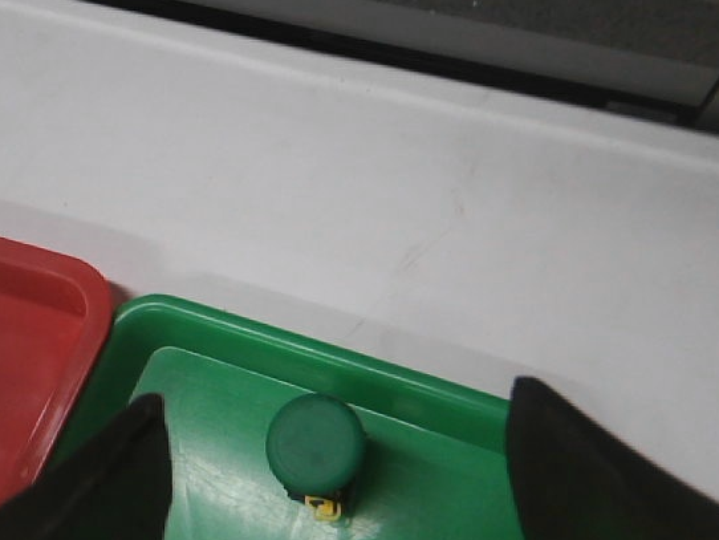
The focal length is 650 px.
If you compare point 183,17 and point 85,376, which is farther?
point 183,17

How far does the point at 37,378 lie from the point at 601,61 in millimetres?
353

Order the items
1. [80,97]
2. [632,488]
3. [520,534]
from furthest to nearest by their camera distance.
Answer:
1. [80,97]
2. [520,534]
3. [632,488]

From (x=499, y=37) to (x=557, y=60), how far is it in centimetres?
3.6

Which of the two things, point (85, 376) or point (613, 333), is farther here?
point (613, 333)

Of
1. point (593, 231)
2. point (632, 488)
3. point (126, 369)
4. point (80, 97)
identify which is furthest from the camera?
point (80, 97)

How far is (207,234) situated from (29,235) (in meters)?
0.107

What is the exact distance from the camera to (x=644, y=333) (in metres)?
0.341

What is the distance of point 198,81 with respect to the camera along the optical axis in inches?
16.52

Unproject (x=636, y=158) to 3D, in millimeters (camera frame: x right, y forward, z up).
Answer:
(157, 380, 63)

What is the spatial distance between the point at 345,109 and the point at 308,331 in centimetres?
14.5

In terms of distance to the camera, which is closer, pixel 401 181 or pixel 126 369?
pixel 126 369

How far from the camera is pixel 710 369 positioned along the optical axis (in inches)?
13.13

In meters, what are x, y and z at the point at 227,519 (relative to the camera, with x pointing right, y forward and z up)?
(-0.063, 0.314, -0.119)

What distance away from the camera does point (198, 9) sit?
1.428 feet

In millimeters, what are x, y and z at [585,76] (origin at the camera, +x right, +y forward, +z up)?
(131, 385, 112)

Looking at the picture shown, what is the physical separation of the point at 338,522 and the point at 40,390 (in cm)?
17.1

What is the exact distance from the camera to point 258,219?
377mm

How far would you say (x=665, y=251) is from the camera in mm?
358

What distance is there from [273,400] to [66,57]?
0.278 m

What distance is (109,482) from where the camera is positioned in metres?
0.085

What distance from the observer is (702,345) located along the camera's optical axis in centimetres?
33.8

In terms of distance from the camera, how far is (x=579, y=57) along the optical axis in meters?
0.371
